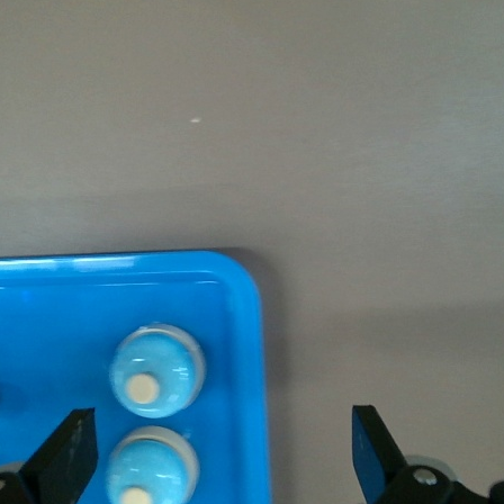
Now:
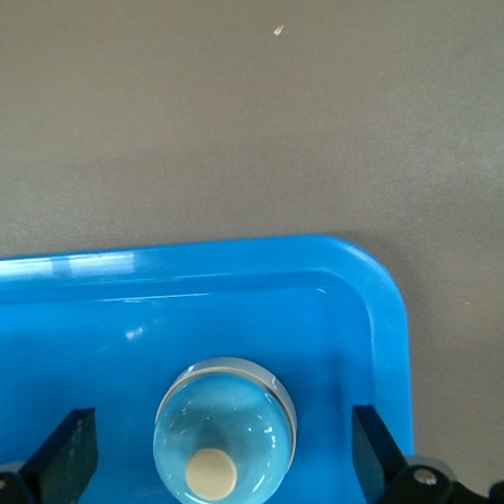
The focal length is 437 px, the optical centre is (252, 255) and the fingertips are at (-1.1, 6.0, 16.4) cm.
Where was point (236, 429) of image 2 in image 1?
[162, 365]
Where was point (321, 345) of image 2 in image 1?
[217, 318]
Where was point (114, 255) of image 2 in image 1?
[92, 258]
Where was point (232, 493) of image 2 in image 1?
[157, 402]
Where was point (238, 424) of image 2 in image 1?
[162, 363]
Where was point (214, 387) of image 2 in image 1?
[149, 341]
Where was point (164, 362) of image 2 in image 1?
[123, 326]
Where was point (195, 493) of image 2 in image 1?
[135, 402]
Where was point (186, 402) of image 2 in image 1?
[133, 350]
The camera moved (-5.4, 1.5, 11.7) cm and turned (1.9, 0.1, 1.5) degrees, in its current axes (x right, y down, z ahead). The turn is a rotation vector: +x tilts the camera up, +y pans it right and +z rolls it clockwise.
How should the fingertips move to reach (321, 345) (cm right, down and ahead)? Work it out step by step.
Match in image 1: (217, 318)
Lens distortion: small
Corrected for the turn = (217, 318) rotated by (-1.9, -0.1, -1.5) degrees = (218, 334)
Disparity in x = 218 - 321 = -103 px
Pixels from centre = 218 - 252 = -34 px
Depth = (focal length · move right - pixels from centre · move ahead) / disparity = (437 · (-5.4) - (-34) · 11.7) / (-103) = (-2359.8 - (-397.8)) / (-103) = -1962 / (-103) = 19.0 cm
Right of the camera = (x - centre x) · depth / focal length = (321 - 252) · 19.0 / 437 = 3.0 cm
Down from the camera = (y - centre y) · depth / focal length = (345 - 255) · 19.0 / 437 = 3.9 cm
From the fingertips = (right, down, depth) - fingertips = (3.0, 3.9, 19.0) - (-1.1, 6.0, 16.4) = (4.1, -2.1, 2.6) cm
Is that point where the fingertips would close? no
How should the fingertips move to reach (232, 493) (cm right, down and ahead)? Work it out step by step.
Match in image 1: (157, 402)
Lens distortion: small
Corrected for the turn = (157, 402) rotated by (-1.9, -0.1, -1.5) degrees = (159, 421)
Disparity in x = 159 - 232 = -73 px
Pixels from centre = 159 - 252 = -93 px
Depth = (focal length · move right - pixels from centre · move ahead) / disparity = (437 · (-5.4) - (-93) · 11.7) / (-73) = (-2359.8 - (-1088.1)) / (-73) = -1271.7 / (-73) = 17.4 cm
Right of the camera = (x - centre x) · depth / focal length = (232 - 252) · 17.4 / 437 = -0.8 cm
Down from the camera = (y - centre y) · depth / focal length = (493 - 255) · 17.4 / 437 = 9.5 cm
From the fingertips = (right, down, depth) - fingertips = (-0.8, 9.5, 17.4) - (-1.1, 6.0, 16.4) = (0.3, 3.5, 1.0) cm
Is that point where the fingertips would close? no
